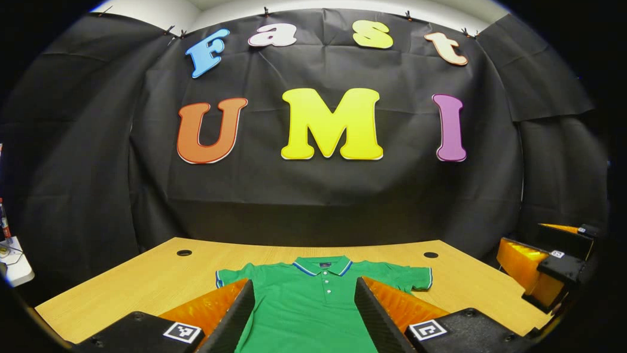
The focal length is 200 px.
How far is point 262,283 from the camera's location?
361 millimetres

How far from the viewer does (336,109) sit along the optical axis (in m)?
0.61

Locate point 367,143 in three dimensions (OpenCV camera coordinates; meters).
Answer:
(0.178, -0.127, 0.609)

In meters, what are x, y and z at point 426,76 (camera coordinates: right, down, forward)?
(0.488, -0.506, 0.625)

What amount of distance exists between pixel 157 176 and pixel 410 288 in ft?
3.04

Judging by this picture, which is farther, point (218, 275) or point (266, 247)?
point (266, 247)

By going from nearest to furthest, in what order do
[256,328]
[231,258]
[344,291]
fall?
[256,328] < [344,291] < [231,258]

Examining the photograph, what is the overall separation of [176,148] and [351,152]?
662 millimetres

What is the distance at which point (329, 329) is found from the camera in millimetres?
218

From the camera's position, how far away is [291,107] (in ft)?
2.02

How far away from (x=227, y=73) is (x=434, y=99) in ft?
2.75

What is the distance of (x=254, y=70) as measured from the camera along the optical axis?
2.037 feet

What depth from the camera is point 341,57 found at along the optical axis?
631 mm

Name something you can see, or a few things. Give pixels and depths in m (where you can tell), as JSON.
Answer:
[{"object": "wooden table", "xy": [131, 285]}, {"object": "green polo shirt", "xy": [311, 327], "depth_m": 0.225}]

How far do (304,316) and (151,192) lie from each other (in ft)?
2.52

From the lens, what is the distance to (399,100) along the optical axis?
2.037 ft

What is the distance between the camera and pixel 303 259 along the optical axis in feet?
1.64

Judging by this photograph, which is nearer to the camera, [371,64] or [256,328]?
[256,328]
